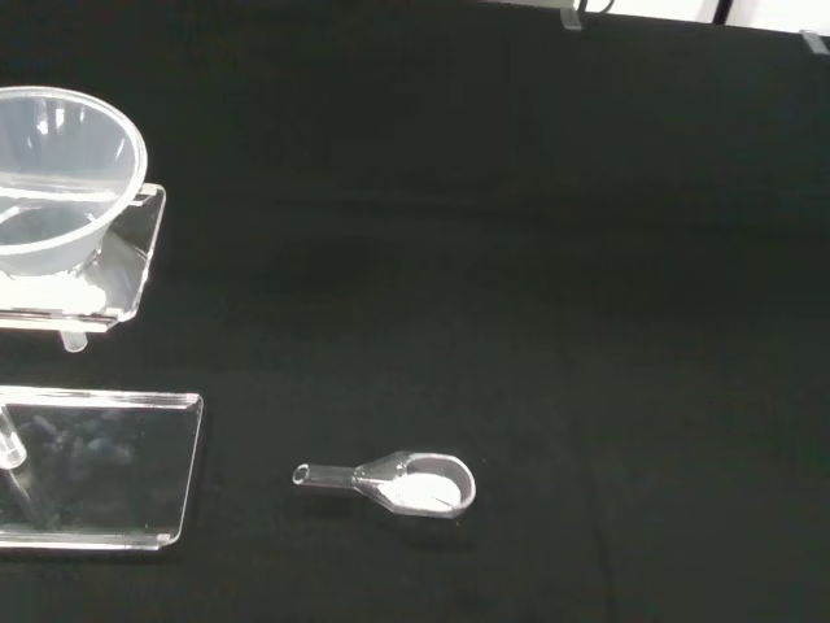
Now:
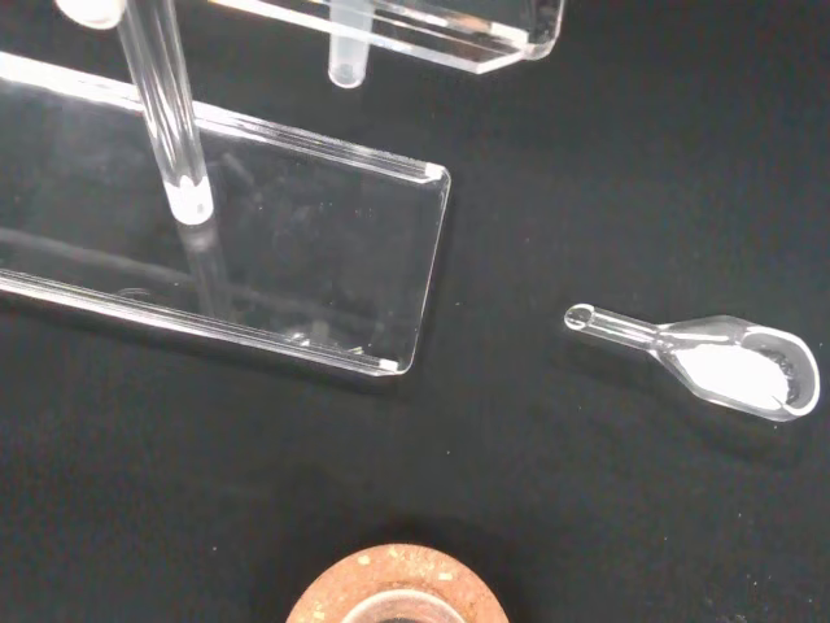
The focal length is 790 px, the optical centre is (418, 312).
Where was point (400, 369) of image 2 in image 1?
[171, 538]
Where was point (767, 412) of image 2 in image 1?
[442, 512]
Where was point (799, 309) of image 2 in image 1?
[464, 439]
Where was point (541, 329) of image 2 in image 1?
[280, 488]
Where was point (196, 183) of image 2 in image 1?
[8, 441]
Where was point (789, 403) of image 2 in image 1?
[457, 502]
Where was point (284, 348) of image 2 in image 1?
[83, 543]
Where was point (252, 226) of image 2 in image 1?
[55, 462]
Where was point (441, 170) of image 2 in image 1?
[196, 396]
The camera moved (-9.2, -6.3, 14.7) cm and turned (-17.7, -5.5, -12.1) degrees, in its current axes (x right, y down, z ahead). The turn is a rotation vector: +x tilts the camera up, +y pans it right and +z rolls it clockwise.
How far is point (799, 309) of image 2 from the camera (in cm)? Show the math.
Match in image 1: (464, 439)
Lens distortion: small
With the camera's turn undone = (464, 439) rotated by (17.7, 5.5, 12.1) degrees = (539, 210)
Parallax in x = 539 - 799 = -260 px
Pixels from centre = 539 - 418 = 121 px
Depth = (focal length * move right - pixels from centre * move ahead) / parallax = (790 * (-9.2) - 121 * 14.7) / (-260) = (-7268 - 1778.7) / (-260) = -9046.7 / (-260) = 34.8 cm
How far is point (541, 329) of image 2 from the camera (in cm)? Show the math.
Match in image 1: (280, 488)
Lens distortion: small
With the camera's turn undone = (280, 488) rotated by (17.7, 5.5, 12.1) degrees = (351, 218)
Parallax in x = 351 - 541 = -190 px
Pixels from centre = 351 - 418 = -67 px
Depth = (focal length * move right - pixels from centre * move ahead) / parallax = (790 * (-9.2) - (-67) * 14.7) / (-190) = (-7268 - (-984.9)) / (-190) = -6283.1 / (-190) = 33.1 cm
